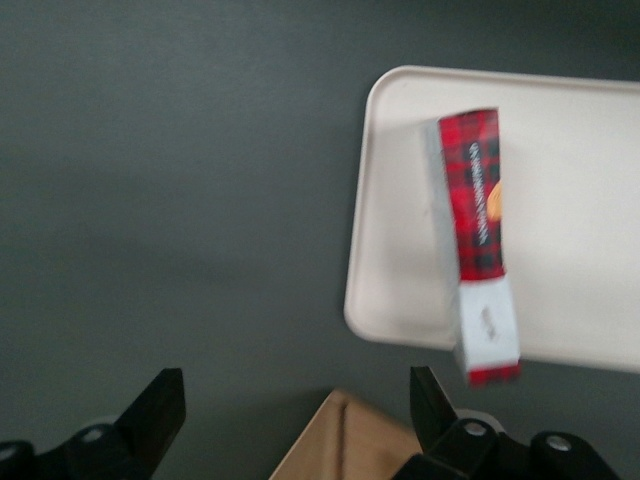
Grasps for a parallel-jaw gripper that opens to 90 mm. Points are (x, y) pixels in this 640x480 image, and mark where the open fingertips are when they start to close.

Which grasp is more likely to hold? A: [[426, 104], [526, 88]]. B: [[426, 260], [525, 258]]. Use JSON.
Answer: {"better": "B", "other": "slips"}

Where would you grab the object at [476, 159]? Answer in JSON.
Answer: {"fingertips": [[439, 252], [507, 243]]}

